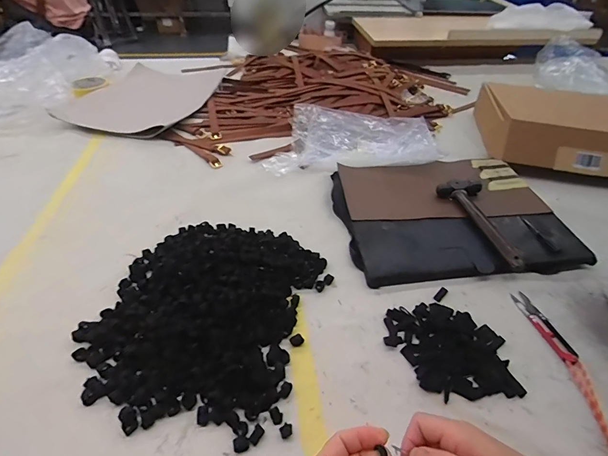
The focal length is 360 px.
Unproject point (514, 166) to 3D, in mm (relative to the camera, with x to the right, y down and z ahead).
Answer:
(436, -128, 717)

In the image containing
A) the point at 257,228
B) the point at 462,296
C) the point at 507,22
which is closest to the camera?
the point at 462,296

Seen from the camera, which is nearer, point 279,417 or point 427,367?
point 279,417

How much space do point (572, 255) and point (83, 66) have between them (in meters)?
1.19

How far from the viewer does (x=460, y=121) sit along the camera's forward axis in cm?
92.4

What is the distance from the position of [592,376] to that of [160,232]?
598 mm

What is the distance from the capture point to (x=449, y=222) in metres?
0.57

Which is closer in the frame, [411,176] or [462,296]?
[462,296]

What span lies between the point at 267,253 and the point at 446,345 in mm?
267

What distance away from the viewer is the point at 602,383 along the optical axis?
382mm

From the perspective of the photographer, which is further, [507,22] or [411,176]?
[507,22]

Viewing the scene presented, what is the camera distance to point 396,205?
0.68m

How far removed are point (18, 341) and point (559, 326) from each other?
0.65m

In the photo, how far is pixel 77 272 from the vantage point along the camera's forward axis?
501 millimetres

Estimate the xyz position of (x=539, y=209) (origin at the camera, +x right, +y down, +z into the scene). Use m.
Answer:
(0.412, -0.032, 0.601)

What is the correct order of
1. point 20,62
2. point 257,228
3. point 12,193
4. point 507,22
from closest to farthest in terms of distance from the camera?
point 257,228
point 12,193
point 20,62
point 507,22

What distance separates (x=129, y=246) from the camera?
0.54 m

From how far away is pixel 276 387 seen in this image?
38.3 cm

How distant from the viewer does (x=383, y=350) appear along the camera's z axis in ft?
1.38

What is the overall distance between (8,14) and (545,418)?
195.3cm

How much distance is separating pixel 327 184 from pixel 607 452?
51.8 centimetres

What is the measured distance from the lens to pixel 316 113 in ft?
2.65

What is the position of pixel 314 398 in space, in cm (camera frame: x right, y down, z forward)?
(1.2, 18.0, 38.0)
